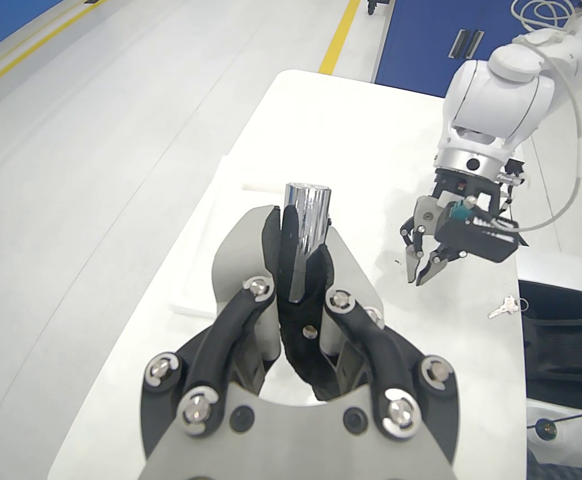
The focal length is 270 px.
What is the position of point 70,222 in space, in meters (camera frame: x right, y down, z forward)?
(-1.038, -0.083, 1.242)

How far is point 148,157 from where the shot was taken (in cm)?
142.3

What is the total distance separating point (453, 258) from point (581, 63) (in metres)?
0.263

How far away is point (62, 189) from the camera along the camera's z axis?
1336 mm

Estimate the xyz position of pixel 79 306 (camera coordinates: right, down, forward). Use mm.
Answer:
(-842, 266, 1059)

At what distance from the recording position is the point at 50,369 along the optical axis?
37.47 inches

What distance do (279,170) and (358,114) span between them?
0.956 ft

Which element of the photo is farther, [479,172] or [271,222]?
[479,172]

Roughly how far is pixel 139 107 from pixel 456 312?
1950 mm

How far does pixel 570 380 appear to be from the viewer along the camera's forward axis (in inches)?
24.02

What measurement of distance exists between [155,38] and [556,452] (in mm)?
3070

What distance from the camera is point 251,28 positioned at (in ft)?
6.839

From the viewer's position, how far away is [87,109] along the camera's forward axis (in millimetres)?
1631

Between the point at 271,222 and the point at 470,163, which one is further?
the point at 470,163

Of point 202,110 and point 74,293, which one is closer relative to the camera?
point 74,293

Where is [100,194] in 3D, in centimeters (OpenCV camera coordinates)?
(-94.4, -22.3, 131.4)

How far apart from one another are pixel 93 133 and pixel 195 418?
196.1 centimetres

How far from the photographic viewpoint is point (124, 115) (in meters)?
1.591

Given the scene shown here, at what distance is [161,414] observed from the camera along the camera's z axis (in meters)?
0.066

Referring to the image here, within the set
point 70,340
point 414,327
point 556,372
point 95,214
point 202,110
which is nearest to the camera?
point 414,327

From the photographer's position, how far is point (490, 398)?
0.356m

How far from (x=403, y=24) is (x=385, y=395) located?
52.88 inches

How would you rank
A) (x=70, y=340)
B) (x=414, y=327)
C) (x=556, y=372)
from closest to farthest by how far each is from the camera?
(x=414, y=327) < (x=556, y=372) < (x=70, y=340)
